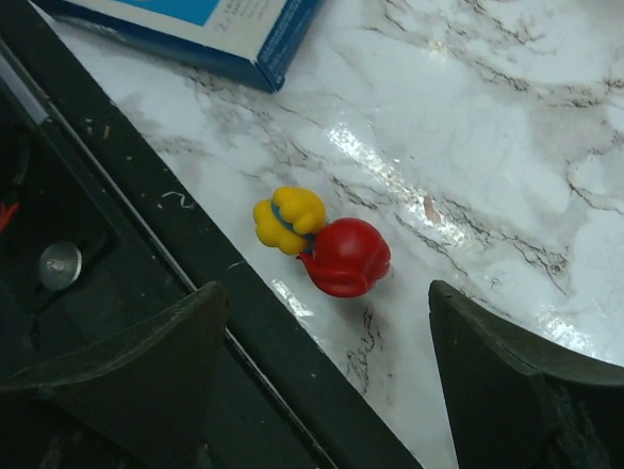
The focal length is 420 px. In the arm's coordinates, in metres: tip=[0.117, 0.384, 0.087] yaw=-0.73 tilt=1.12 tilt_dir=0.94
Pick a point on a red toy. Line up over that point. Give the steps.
Red toy: pixel (348, 257)
Going straight down, the gripper lands at: (340, 299)
Offset right in the image ~ 0.004 m
Offset up in the image ~ 0.017 m
Image right, in the arm's axes = (cos(yaw), sin(yaw)) = (cos(-0.73), sin(-0.73)) = (0.745, -0.667)
Image up, in the arm's axes = (-sin(yaw), cos(yaw)) = (0.667, 0.745)
Move = offset right * image right + offset up * image up = 0.004 * (0.745, -0.667) + 0.017 * (0.667, 0.745) = (0.014, 0.010) m
Goal = tip + move = (0.117, 0.384) + (0.014, 0.010) = (0.131, 0.394) m
Length of the move = sqrt(0.014**2 + 0.010**2) = 0.017 m
Lined up before the move (within 0.02 m)? 0.017 < 0.02, so yes
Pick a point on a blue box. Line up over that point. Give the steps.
Blue box: pixel (240, 30)
Going straight down, the gripper lands at: (340, 299)
Offset right in the image ~ -0.056 m
Offset up in the image ~ 0.145 m
Image right, in the arm's axes = (cos(yaw), sin(yaw)) = (cos(-0.73), sin(-0.73)) = (0.745, -0.667)
Image up, in the arm's axes = (-sin(yaw), cos(yaw)) = (0.667, 0.745)
Move = offset right * image right + offset up * image up = -0.056 * (0.745, -0.667) + 0.145 * (0.667, 0.745) = (0.055, 0.145) m
Goal = tip + move = (0.117, 0.384) + (0.055, 0.145) = (0.172, 0.529) m
Length of the move = sqrt(0.055**2 + 0.145**2) = 0.155 m
Lined up before the move (within 0.02 m)? 0.155 >= 0.02, so no
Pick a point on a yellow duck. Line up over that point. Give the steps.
Yellow duck: pixel (290, 219)
Going straight down, the gripper lands at: (340, 299)
Offset right in the image ~ -0.020 m
Offset up in the image ~ 0.033 m
Image right, in the arm's axes = (cos(yaw), sin(yaw)) = (cos(-0.73), sin(-0.73)) = (0.745, -0.667)
Image up, in the arm's axes = (-sin(yaw), cos(yaw)) = (0.667, 0.745)
Move = offset right * image right + offset up * image up = -0.020 * (0.745, -0.667) + 0.033 * (0.667, 0.745) = (0.007, 0.038) m
Goal = tip + move = (0.117, 0.384) + (0.007, 0.038) = (0.124, 0.422) m
Length of the move = sqrt(0.007**2 + 0.038**2) = 0.039 m
Lined up before the move (within 0.02 m)? 0.039 >= 0.02, so no
